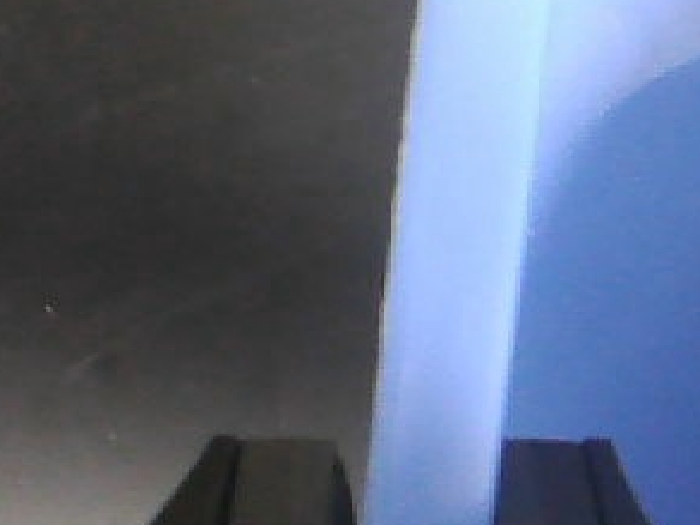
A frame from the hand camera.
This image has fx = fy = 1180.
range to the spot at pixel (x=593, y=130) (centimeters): 17.3
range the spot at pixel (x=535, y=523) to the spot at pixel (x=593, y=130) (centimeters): 9.1
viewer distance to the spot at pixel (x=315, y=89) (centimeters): 35.6
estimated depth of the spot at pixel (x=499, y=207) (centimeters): 9.1
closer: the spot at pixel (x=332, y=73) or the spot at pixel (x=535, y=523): spot at pixel (x=535, y=523)
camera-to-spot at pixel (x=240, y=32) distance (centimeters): 34.5
